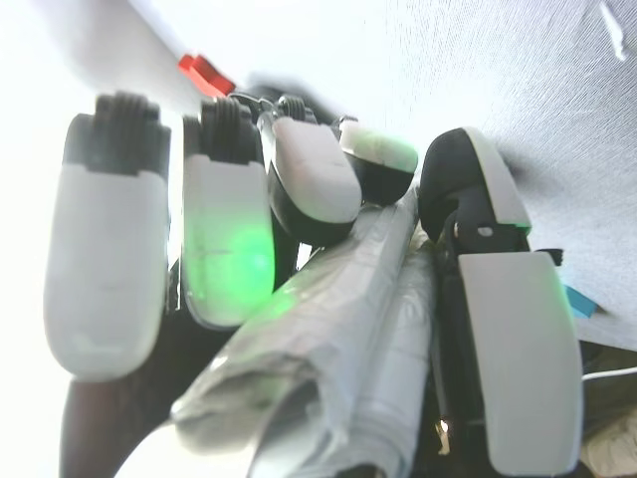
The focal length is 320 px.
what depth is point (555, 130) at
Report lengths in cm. 13 centimeters
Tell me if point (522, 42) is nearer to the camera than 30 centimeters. yes
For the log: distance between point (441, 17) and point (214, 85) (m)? 0.26 meters
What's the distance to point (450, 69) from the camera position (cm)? 14 centimeters
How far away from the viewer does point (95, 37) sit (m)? 0.30 meters
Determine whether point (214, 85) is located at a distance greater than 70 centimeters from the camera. no
